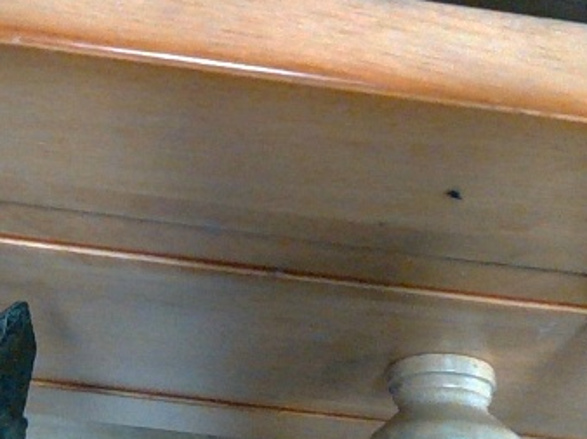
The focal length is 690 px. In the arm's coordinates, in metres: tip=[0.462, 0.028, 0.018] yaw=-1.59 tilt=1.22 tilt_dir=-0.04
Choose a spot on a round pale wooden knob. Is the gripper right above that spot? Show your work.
Round pale wooden knob: pixel (448, 422)
Going straight down, the gripper lands at: (303, 319)
Offset right in the image ≈ 0.021 m
Offset up in the image ≈ -0.013 m
Image right, in the arm's axes = (cos(yaw), sin(yaw)) = (cos(-1.59), sin(-1.59)) = (-0.019, -1.000)
Image up, in the arm's axes = (-sin(yaw), cos(yaw)) = (1.000, -0.019)
Move = offset right × image right + offset up × image up = 0.021 × (-0.019, -1.000) + (-0.013) × (1.000, -0.019) = (-0.013, -0.021) m
Target = tip + move = (0.462, 0.028) + (-0.013, -0.021) = (0.449, 0.007) m
Distance to move = √((-0.013)² + (-0.021)²) = 0.025 m
Lined up (within 0.02 m)? 0.025 ≥ 0.02, so no
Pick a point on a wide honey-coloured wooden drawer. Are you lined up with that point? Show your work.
Wide honey-coloured wooden drawer: pixel (216, 87)
Going straight down, the gripper lands at: (303, 319)
Offset right in the image ≈ -0.014 m
Offset up in the image ≈ 0.001 m
Image right, in the arm's axes = (cos(yaw), sin(yaw)) = (cos(-1.59), sin(-1.59)) = (-0.019, -1.000)
Image up, in the arm's axes = (-sin(yaw), cos(yaw)) = (1.000, -0.019)
Move = offset right × image right + offset up × image up = -0.014 × (-0.019, -1.000) + 0.001 × (1.000, -0.019) = (0.001, 0.014) m
Target = tip + move = (0.462, 0.028) + (0.001, 0.014) = (0.463, 0.042) m
Distance to move = √(0.001² + 0.014²) = 0.014 m
Lined up (within 0.02 m)? 0.014 < 0.02, so yes
